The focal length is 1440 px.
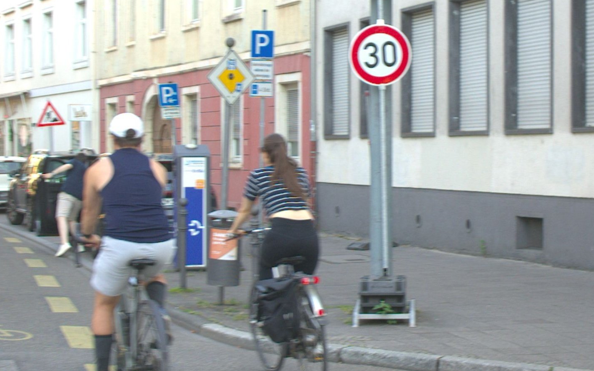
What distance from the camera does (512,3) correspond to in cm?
1986

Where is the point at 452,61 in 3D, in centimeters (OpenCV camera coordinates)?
(235, -185, 2170)

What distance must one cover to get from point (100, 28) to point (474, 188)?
88.2ft

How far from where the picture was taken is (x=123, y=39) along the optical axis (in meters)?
42.7

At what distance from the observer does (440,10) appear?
22466 mm

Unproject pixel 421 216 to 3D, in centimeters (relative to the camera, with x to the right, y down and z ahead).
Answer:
(199, 50, 2295)

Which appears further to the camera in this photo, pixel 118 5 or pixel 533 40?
pixel 118 5

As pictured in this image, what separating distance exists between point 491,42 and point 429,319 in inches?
332

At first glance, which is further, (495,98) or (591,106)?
(495,98)

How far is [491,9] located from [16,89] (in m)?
36.9

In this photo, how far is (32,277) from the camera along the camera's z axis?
729 inches

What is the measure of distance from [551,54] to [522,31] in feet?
2.14

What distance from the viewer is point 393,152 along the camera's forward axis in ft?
78.1

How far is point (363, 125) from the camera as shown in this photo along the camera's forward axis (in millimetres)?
25789

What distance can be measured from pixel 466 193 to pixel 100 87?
2541 centimetres

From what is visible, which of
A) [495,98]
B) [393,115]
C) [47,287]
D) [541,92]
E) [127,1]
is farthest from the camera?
[127,1]

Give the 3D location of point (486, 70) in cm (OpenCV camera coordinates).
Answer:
(276, -166, 2096)

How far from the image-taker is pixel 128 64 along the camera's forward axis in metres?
42.1

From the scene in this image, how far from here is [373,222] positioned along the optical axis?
25.1 m

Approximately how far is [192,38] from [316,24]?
8.29 metres

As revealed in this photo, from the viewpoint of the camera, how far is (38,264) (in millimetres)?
20708

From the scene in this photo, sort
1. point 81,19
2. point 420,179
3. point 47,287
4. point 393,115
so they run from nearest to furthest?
1. point 47,287
2. point 420,179
3. point 393,115
4. point 81,19
